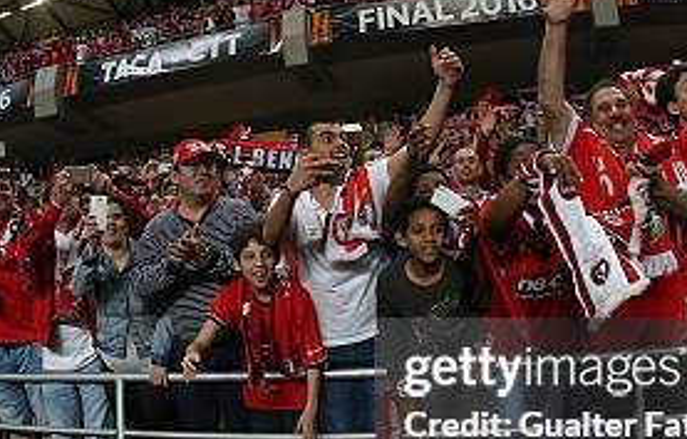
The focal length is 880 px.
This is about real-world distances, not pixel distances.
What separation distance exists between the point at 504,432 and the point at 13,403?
8.40 feet

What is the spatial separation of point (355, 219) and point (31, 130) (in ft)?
56.8

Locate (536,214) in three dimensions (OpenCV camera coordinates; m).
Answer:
(0.69, -0.02, 3.30)

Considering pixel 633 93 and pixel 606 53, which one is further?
pixel 606 53

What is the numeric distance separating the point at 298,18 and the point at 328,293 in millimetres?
12999

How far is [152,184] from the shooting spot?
6498mm

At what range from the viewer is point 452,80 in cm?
309

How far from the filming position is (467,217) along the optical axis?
11.8 feet

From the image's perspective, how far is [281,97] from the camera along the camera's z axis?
1819 centimetres

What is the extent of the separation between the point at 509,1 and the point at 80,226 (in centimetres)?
1218

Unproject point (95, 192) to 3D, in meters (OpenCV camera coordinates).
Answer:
(-1.30, -0.14, 4.48)

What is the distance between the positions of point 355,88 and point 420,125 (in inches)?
579

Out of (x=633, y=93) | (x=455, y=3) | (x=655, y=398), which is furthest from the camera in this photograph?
(x=455, y=3)

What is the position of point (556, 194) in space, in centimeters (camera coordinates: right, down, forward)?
(68, -8, 294)

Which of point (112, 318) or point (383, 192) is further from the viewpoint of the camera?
point (112, 318)

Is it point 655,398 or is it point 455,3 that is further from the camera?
point 455,3

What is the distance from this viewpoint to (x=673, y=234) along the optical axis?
3.38 m

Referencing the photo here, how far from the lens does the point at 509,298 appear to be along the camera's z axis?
331cm

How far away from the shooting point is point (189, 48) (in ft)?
54.3

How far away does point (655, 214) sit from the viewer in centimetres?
315

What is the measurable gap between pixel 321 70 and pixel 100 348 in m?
12.6

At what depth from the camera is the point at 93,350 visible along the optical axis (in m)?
4.43

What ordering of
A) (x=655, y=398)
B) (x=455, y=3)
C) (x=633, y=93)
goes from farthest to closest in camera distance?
1. (x=455, y=3)
2. (x=633, y=93)
3. (x=655, y=398)
